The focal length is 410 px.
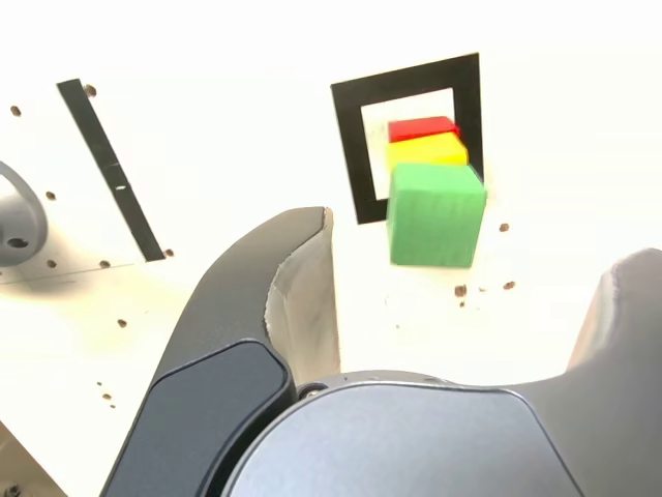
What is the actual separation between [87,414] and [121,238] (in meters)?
0.260

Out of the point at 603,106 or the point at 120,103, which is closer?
the point at 603,106

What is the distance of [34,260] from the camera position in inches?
14.29

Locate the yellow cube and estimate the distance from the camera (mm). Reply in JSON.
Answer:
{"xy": [426, 151], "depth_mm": 221}

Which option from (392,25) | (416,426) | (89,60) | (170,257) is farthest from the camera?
(170,257)

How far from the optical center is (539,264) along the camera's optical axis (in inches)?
12.77

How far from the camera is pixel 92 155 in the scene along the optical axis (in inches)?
12.18

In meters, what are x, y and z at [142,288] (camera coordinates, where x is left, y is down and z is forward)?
(0.171, 0.036, 0.369)

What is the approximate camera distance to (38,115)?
0.975ft

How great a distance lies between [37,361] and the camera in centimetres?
43.0

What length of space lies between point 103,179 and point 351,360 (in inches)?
10.58

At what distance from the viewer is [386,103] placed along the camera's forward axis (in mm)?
274

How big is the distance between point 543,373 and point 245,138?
34.2cm

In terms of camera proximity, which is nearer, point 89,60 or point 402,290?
point 89,60

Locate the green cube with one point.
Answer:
(434, 215)

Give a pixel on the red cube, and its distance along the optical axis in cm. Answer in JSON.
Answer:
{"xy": [421, 129], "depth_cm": 25.3}

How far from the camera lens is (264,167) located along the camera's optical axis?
30.3 cm

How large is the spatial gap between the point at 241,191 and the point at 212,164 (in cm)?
2.9

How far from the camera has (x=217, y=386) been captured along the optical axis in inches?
2.63

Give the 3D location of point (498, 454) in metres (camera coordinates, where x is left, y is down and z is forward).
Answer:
(-0.021, 0.026, 0.050)
